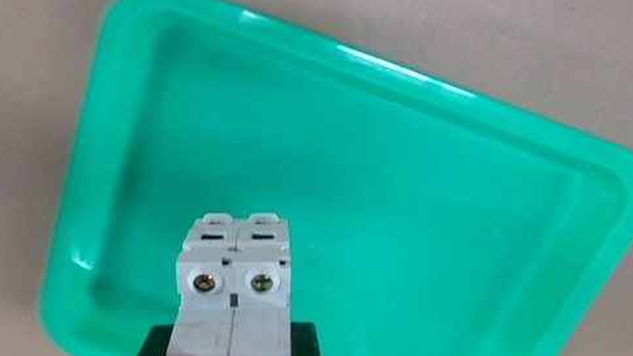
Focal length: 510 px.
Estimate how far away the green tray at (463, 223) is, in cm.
31.3
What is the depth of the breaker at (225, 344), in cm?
14.3
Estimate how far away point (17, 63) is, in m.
0.319
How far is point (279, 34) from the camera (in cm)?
27.0
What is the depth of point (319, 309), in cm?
35.4
